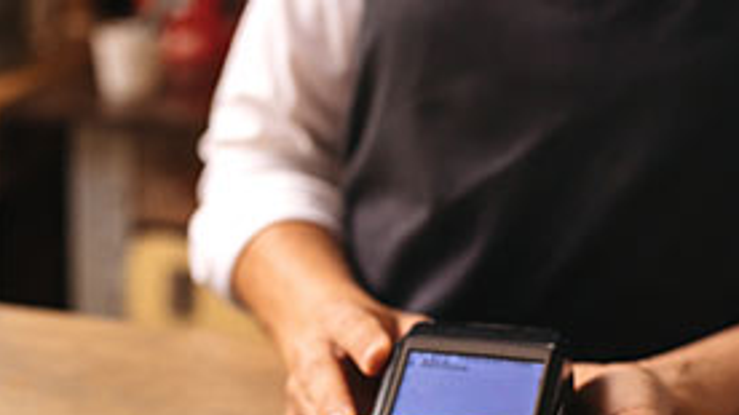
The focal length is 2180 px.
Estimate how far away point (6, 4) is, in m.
2.095
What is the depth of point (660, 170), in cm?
111.5
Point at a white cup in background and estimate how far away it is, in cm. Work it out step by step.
Pixel: (127, 60)
Endpoints: (124, 20), (127, 105)
Size in the image = √((127 - 124)² + (105 - 20)²) = 85 px
True size ≈ 7.8 cm
Depth = focal length × true size / size in the image = 2180 × 7.8 / 85 = 200.0 cm
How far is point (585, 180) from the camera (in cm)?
113.4
